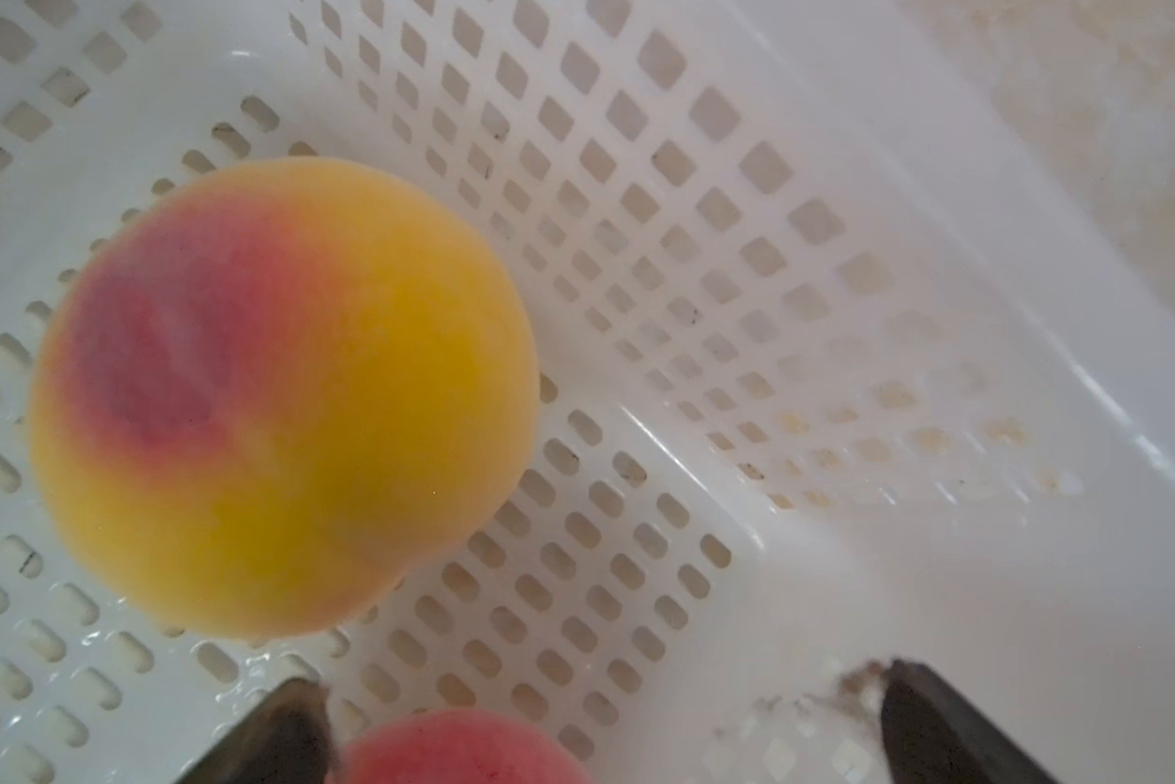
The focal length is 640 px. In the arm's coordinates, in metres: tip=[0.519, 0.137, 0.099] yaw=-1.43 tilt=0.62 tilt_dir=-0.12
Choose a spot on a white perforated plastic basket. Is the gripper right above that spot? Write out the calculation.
White perforated plastic basket: at (889, 436)
Where the gripper would land: (557, 593)
Offset right in the picture ≈ 0.053 m
Offset up in the picture ≈ 0.038 m
Picture right, in the arm's axes = (cos(yaw), sin(yaw)) = (cos(-1.43), sin(-1.43)) = (0.140, -0.990)
Picture up, in the arm's axes = (-sin(yaw), cos(yaw)) = (0.990, 0.140)
Move = offset right * picture right + offset up * picture up = 0.053 * (0.140, -0.990) + 0.038 * (0.990, 0.140) = (0.045, -0.047) m
Target = tip + move = (0.519, 0.137) + (0.045, -0.047) = (0.564, 0.090) m
Distance to move = sqrt(0.045^2 + (-0.047)^2) = 0.065 m
Lined up (within 0.02 m)? 0.065 >= 0.02, so no
